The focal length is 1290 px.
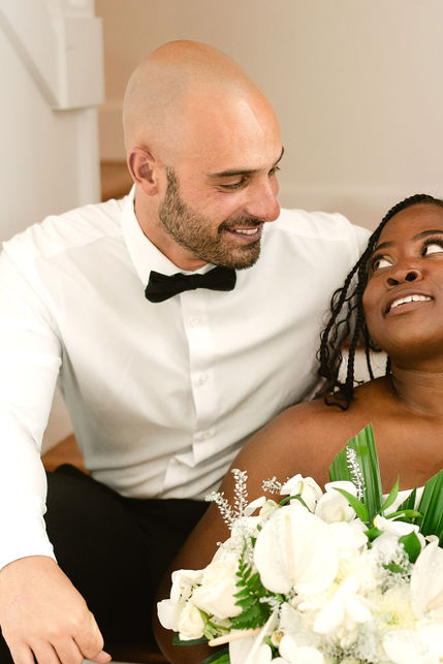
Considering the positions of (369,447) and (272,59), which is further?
(272,59)

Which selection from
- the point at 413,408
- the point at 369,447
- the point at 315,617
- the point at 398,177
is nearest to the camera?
the point at 315,617

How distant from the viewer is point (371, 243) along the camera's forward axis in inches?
79.1

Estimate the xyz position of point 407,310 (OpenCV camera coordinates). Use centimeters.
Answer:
(26, -3, 183)

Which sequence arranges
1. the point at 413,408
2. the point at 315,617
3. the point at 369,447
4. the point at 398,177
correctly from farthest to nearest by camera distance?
the point at 398,177
the point at 413,408
the point at 369,447
the point at 315,617

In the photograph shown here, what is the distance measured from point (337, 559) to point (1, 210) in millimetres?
1354

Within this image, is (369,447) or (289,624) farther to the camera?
(369,447)

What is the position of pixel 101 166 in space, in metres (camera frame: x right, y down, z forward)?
(-0.37, -0.51, 4.16)

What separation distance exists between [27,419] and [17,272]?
0.87 feet

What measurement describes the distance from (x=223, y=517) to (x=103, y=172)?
2.30m

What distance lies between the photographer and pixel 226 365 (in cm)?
210

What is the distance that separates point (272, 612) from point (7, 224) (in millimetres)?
1312

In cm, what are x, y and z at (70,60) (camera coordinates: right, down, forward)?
(-30, -53, 265)

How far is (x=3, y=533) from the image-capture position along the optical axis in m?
1.72

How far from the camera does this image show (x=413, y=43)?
3.73 metres

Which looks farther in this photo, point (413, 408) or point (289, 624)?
point (413, 408)

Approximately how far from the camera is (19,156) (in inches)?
98.1

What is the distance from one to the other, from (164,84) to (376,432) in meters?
0.62

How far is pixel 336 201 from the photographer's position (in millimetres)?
3869

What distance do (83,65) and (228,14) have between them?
1256 mm

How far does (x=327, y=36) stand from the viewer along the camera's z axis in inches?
149

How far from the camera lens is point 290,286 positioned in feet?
7.00

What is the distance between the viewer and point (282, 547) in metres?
1.28
